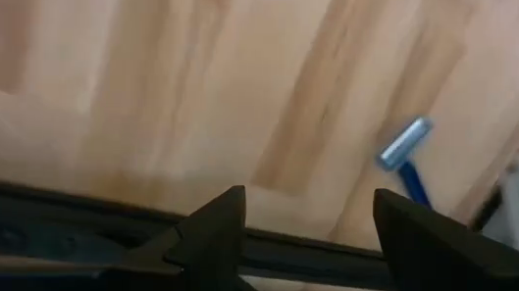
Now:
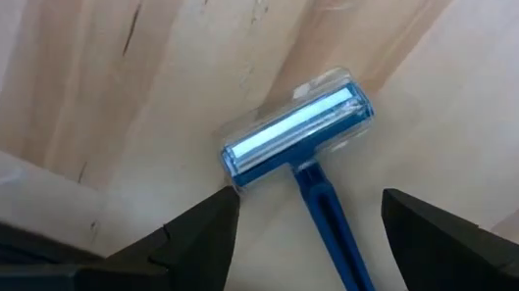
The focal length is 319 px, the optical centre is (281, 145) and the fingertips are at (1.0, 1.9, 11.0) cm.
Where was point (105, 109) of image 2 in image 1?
[308, 150]
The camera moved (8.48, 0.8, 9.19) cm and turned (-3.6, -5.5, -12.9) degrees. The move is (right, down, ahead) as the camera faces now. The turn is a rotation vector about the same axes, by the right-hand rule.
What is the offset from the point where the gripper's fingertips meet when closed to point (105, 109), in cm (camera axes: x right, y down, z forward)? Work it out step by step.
In image 1: (308, 150)
Lens distortion: small
With the camera's turn undone = (308, 150) rotated by (3.6, 5.5, 12.9) degrees = (339, 139)
Parallax in x = 339 − 105 = 234 px
Pixels from centre = 339 − 281 = 58 px
Depth = (focal length × move right − pixels from centre × move ahead) ÷ parallax = (319 × 8.48 − 58 × 9.19) ÷ 234 = (2705.12 − 533.02) ÷ 234 = 2172.1 ÷ 234 = 9.3 cm
Right of the camera = (x − centre x) × depth ÷ focal length = (105 − 281) × 9.3 ÷ 319 = -5.1 cm
Down from the camera = (y − centre y) × depth ÷ focal length = (109 − 145) × 9.3 ÷ 319 = -1.0 cm
Offset = (right, down, depth) − fingertips = (-5.1, -1.0, 9.3) − (1.0, 1.9, 11.0) = (-6.1, -2.9, -1.7) cm
Between the fingers? no
